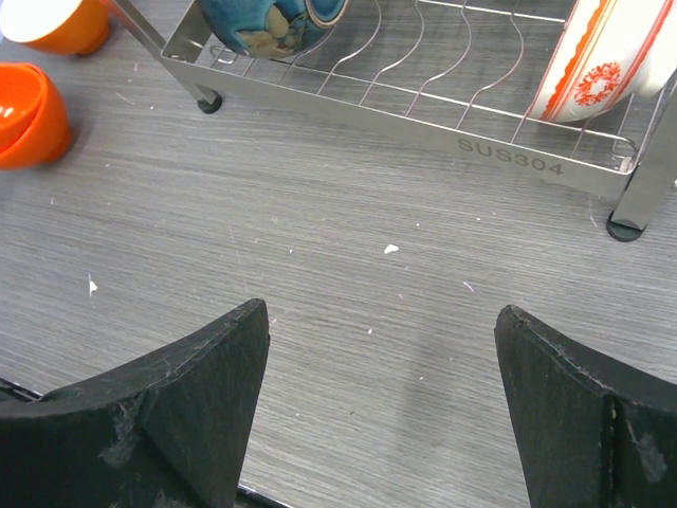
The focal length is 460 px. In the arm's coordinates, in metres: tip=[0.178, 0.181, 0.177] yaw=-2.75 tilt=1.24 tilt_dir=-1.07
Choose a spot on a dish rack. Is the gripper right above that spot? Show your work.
Dish rack: at (475, 64)
Spot straight below the gripper: (455, 371)
Gap right in the image ≈ 0.029 m
Gap up in the image ≈ 0.242 m
Image right, in the arm's axes = (cos(yaw), sin(yaw)) = (cos(-2.75), sin(-2.75)) = (-0.924, -0.382)
Image up, in the arm's axes = (-sin(yaw), cos(yaw)) = (0.382, -0.924)
Move = gap right × image right + gap up × image up = 0.029 × (-0.924, -0.382) + 0.242 × (0.382, -0.924) = (0.066, -0.235) m
Goal = tip + move = (0.178, 0.181) + (0.066, -0.235) = (0.244, -0.054) m
Distance to move = √(0.066² + (-0.235)²) = 0.244 m
Lined up (within 0.02 m)? 0.244 ≥ 0.02, so no
